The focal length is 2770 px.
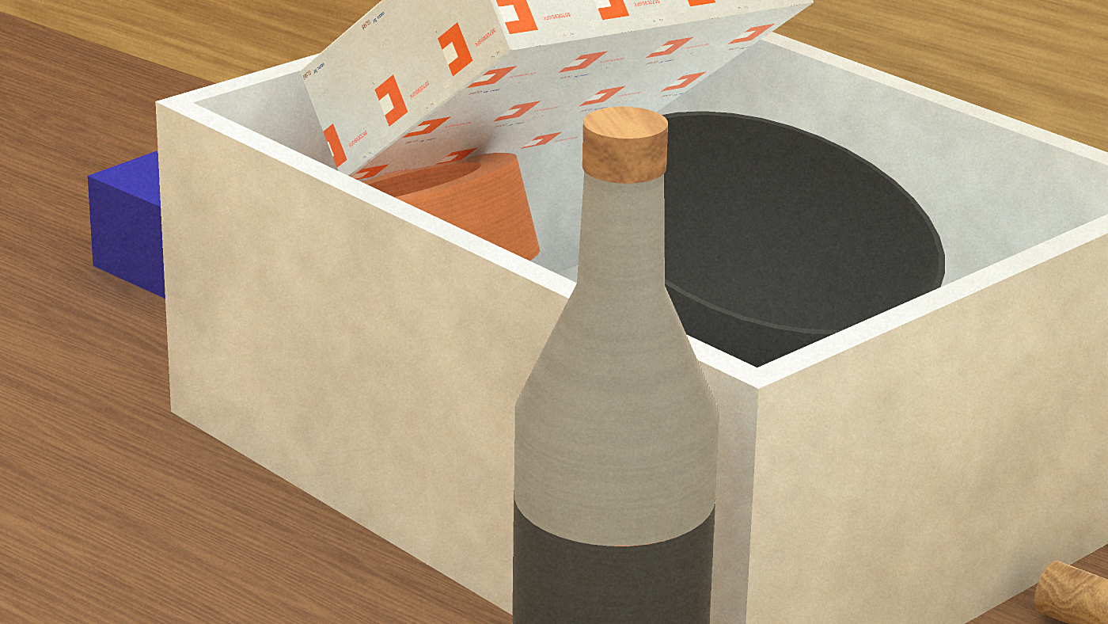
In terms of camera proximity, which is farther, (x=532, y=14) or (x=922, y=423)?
(x=532, y=14)

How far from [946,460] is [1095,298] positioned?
0.108 m

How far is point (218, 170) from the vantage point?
4.322 feet

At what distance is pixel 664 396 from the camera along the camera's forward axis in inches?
39.24

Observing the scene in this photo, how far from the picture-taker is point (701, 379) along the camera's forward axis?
101.6cm

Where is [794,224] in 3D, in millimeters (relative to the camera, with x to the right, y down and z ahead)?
(111, -40, 1280)

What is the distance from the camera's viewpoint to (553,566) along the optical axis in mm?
1022

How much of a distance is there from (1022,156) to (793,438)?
282 mm

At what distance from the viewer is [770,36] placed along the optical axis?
143.6 cm

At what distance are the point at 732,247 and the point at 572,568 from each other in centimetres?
29.7

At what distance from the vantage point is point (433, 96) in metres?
1.280

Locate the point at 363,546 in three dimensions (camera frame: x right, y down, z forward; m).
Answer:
(-0.089, 0.110, 1.297)

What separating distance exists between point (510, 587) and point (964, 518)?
20.4 centimetres

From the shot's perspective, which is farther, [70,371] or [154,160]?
[154,160]

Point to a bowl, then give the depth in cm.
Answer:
(784,236), 127.9 cm

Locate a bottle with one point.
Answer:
(616, 416)

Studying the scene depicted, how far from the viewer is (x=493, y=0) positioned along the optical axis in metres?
1.237

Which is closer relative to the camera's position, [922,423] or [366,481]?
[922,423]

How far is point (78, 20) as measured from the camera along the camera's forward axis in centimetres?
199.2
